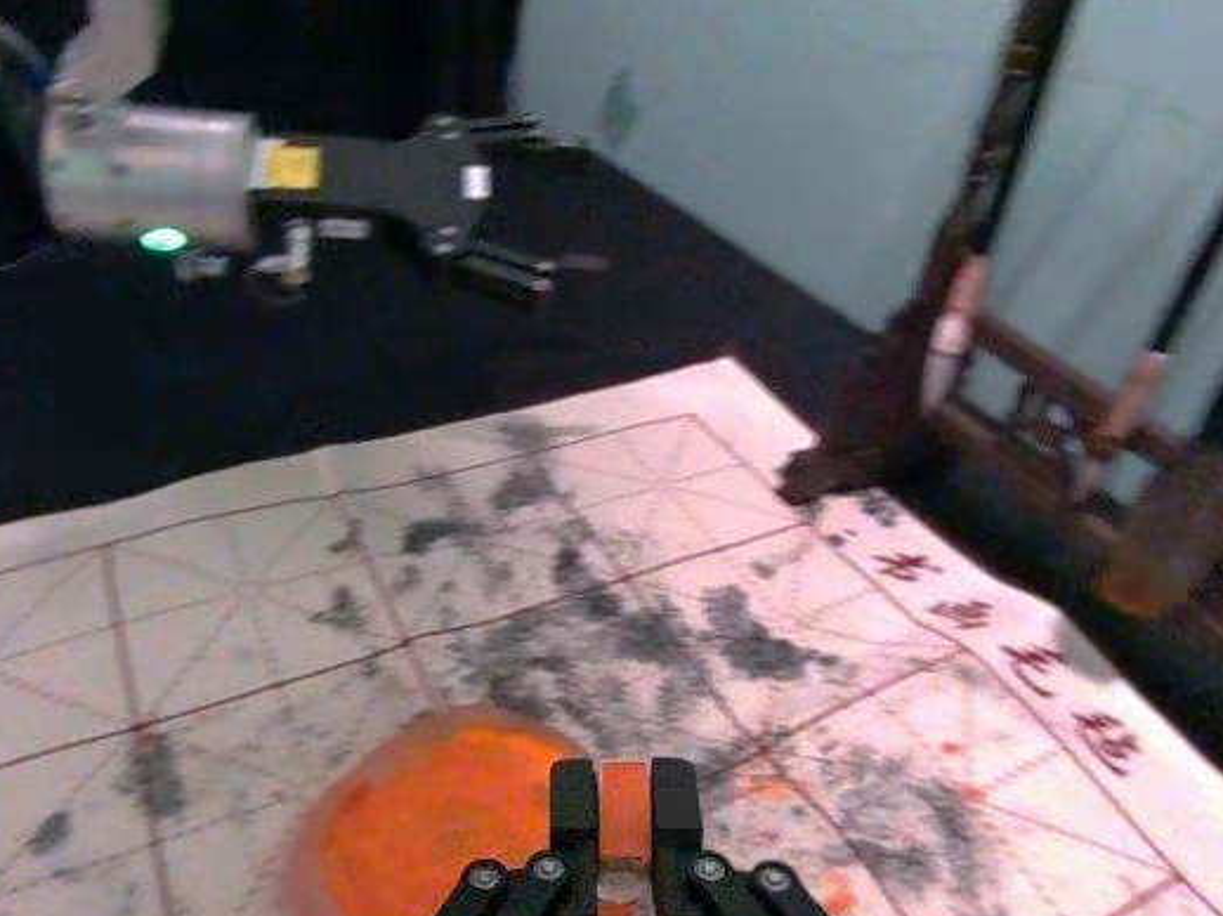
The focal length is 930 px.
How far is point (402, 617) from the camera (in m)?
0.37
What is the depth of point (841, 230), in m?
0.60
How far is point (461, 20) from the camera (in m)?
0.90
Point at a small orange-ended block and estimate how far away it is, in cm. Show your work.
Location: (626, 784)
Edges: (625, 763), (625, 862)
Size in pixels = 862 - 763 = 99 px
Physical size ≈ 1.6 cm
Depth = focal length * physical size / size in pixels = 930 * 1.6 / 99 = 15.0 cm
